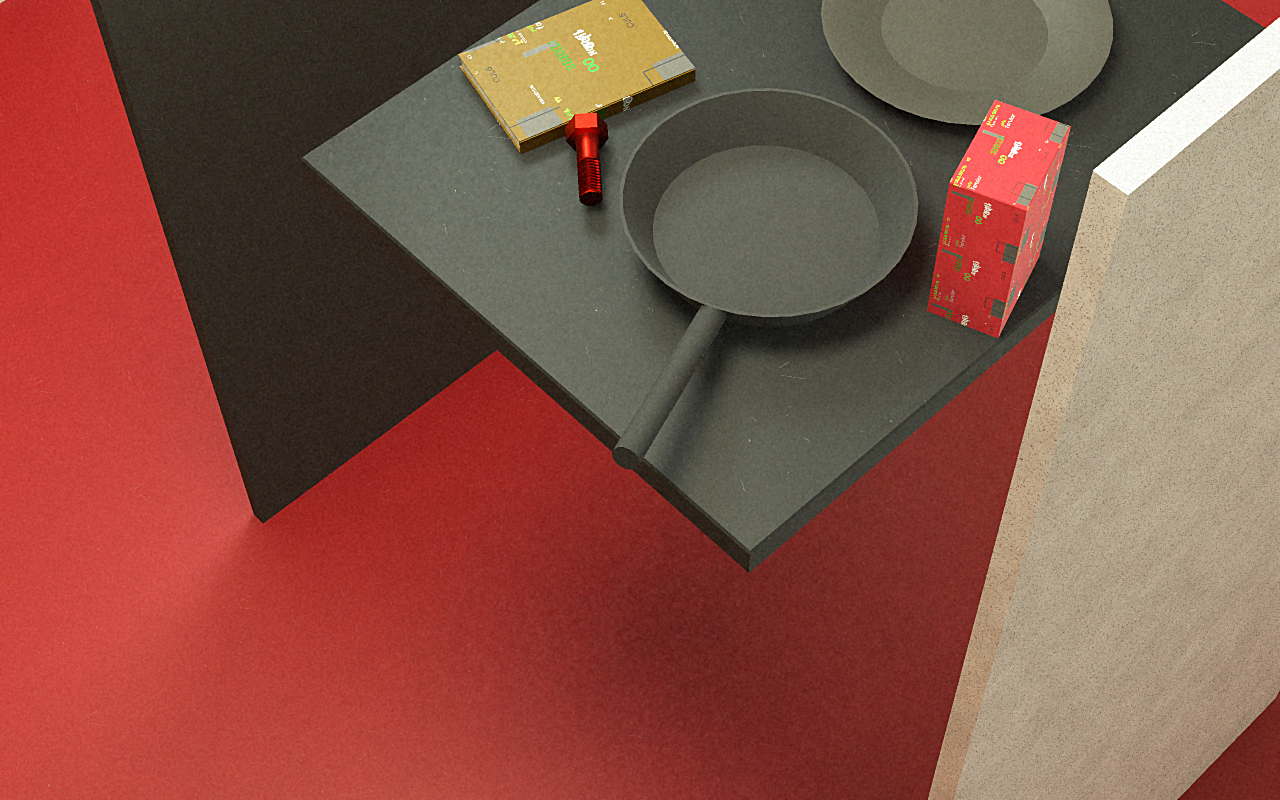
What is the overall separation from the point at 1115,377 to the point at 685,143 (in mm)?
685

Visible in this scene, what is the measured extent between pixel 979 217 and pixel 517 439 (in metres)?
1.246

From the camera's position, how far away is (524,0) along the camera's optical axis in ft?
7.554

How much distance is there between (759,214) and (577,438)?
1.029m

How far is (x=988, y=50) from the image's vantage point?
5.821ft

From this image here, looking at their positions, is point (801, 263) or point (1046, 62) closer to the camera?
point (801, 263)

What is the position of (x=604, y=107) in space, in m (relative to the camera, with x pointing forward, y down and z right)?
(1.726, -0.249, -0.030)

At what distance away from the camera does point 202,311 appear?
87.88 inches

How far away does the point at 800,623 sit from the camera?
8.216 ft

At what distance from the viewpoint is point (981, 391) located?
2700 mm

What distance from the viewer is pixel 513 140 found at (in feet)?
5.655

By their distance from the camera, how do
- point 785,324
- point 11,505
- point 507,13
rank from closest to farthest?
point 785,324, point 507,13, point 11,505

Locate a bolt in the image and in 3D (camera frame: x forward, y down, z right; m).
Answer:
[587,148], at (1.685, -0.209, -0.044)

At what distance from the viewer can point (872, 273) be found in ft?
5.325

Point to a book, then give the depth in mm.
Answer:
(575, 69), 1750 mm

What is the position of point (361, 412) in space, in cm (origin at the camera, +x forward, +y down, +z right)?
(259.8, 1.6, -35.7)

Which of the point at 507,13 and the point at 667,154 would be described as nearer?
the point at 667,154

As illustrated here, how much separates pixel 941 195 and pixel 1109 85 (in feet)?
0.651

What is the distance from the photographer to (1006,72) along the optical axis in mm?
1759
